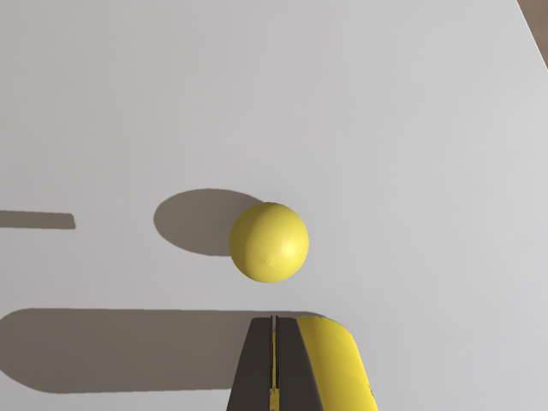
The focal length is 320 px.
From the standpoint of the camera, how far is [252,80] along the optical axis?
164 mm

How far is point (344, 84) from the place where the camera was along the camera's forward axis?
0.540 feet

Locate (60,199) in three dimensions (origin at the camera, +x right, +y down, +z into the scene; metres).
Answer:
(-0.125, -0.004, 0.184)

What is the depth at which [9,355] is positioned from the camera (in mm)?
221

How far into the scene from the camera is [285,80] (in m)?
0.16

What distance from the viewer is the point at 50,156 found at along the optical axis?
0.18m

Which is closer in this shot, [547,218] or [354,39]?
[354,39]

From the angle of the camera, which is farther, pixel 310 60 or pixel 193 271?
pixel 193 271

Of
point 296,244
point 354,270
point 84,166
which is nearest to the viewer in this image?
point 296,244

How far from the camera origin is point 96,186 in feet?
0.60

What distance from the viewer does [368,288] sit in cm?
20.4

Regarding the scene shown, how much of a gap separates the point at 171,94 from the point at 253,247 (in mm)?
91

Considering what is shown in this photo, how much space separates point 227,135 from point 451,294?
17.3 cm

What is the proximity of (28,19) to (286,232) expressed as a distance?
16.3 cm

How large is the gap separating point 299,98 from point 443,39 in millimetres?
77

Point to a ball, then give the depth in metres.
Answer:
(268, 242), 0.149 metres

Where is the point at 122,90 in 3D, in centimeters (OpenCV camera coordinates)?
(-7.9, -6.0, 16.5)

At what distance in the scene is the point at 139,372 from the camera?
0.743 feet
